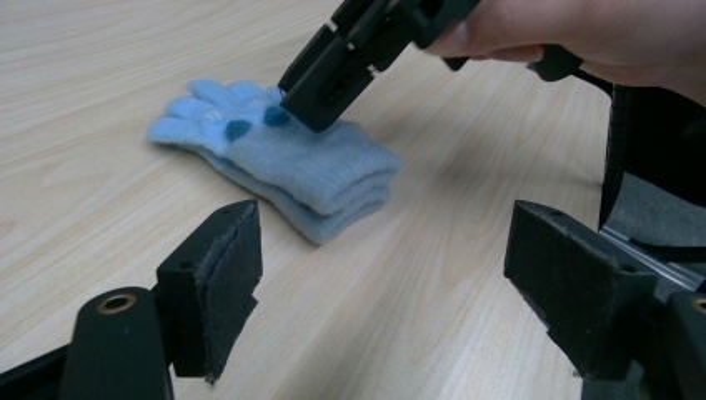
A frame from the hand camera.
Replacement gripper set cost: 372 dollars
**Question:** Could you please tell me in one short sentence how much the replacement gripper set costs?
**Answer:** The replacement gripper set costs 372 dollars.

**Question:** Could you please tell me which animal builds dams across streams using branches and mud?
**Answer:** The beaver

**Question:** Determine whether the spot at pixel (177,272) or the spot at pixel (398,162) is closer to the camera. Tell me briefly.
**Answer:** The spot at pixel (177,272) is the nearer one.

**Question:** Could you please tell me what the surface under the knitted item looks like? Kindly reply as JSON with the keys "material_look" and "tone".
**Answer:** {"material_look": "wood grain", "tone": "light"}

**Question:** Which one is closer up, the spot at pixel (342,317) or the spot at pixel (50,85)? Tell me briefly.
**Answer:** It looks like the spot at pixel (342,317) is nearer.

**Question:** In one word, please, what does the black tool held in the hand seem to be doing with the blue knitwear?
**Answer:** Grasping

**Question:** what depth is the spot at pixel (315,372) at
Report lengths in metres. Tell me briefly.
**Answer:** The spot at pixel (315,372) sits about 0.136m away.

**Question:** What depth would a depth sensor at the camera report for the glove at (292,167)? Report lengths in metres. Tell me briefly.
**Answer:** Depth: 0.168m.

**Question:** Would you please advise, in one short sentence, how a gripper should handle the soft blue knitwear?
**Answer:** Please grip it gently across its folded layers so that the knit doesn't snag or unfold.

